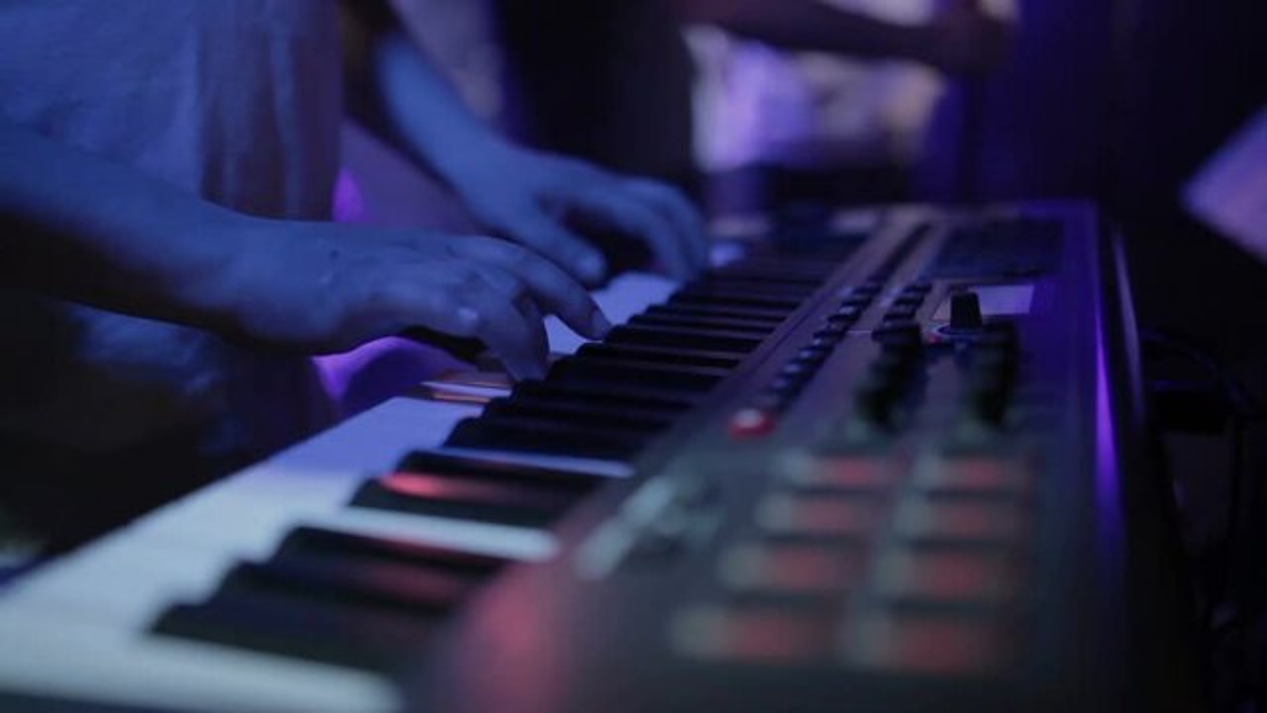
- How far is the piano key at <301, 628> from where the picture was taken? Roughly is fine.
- around 60 centimetres
